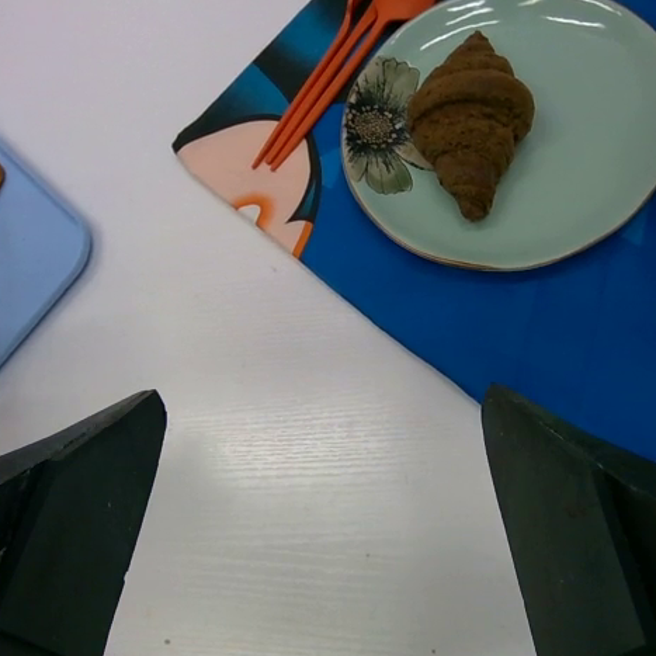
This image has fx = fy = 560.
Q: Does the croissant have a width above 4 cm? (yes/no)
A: Yes.
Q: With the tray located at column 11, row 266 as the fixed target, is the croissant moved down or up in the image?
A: down
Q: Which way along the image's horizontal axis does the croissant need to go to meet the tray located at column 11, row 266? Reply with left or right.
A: left
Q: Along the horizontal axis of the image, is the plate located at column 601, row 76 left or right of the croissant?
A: right
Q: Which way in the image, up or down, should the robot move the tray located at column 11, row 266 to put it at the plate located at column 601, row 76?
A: up
